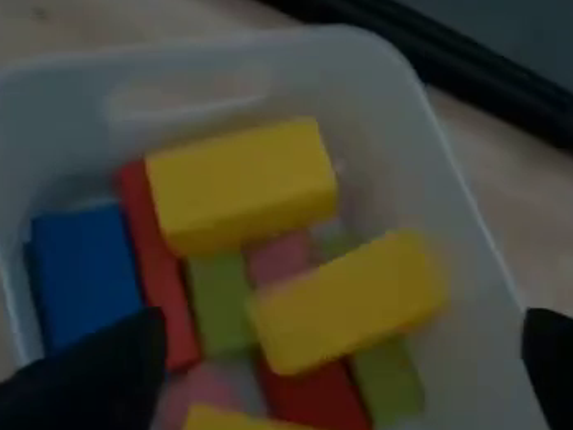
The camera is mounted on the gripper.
| the blue block at 78,277 forward offset from fingertips along the gripper's pointing direction (centimetres) | 6.7 |
| depth reading for the red bar at 155,277 (centimetres) | 18.6 |
| required lateral move for the red bar at 155,277 | left |
| left or right from the fingertips to the blue block at 78,277 | left |
